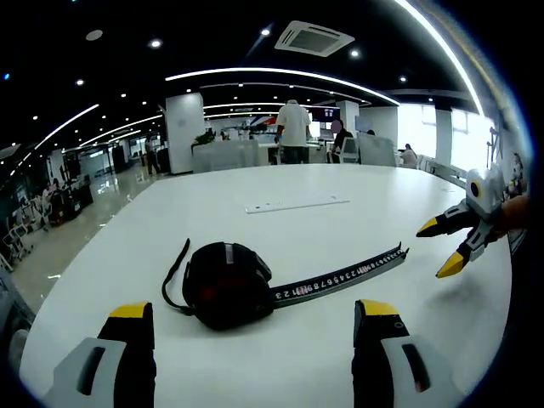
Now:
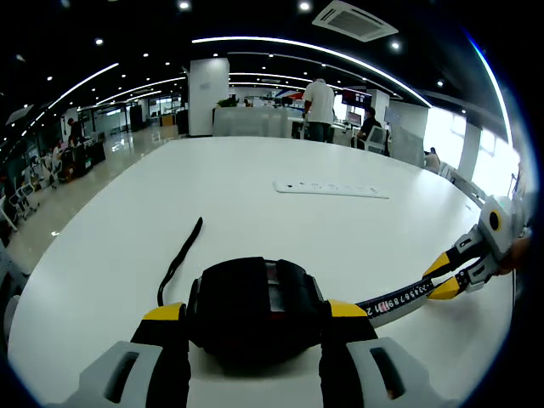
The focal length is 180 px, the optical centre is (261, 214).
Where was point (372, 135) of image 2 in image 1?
[345, 147]
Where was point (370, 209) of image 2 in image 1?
[330, 213]
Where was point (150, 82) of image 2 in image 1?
[129, 122]
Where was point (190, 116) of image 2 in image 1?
[171, 153]
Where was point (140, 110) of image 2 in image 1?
[122, 150]
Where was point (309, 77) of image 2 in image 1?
[280, 100]
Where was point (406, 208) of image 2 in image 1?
[369, 206]
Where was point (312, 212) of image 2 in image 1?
[277, 224]
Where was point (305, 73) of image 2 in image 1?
[275, 97]
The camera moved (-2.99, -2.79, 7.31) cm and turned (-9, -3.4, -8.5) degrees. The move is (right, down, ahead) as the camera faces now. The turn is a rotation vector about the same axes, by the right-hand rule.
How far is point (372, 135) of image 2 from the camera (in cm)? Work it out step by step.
Same point in image 1: (345, 147)
Lens distortion: too large to triangulate
Depth by eye ≈ 230.3 cm
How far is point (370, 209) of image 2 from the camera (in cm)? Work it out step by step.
Same point in image 1: (330, 213)
Lens distortion: too large to triangulate
Depth by eye ≈ 31.8 cm
